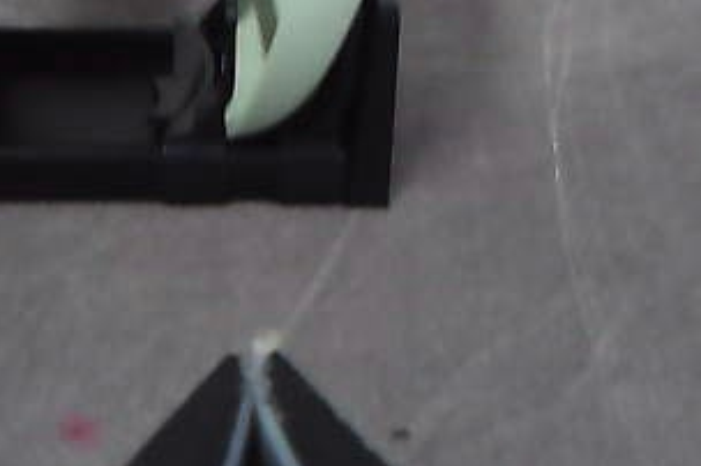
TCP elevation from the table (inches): 5
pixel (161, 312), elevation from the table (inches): 0
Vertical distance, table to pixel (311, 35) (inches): 3
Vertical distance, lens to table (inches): 9
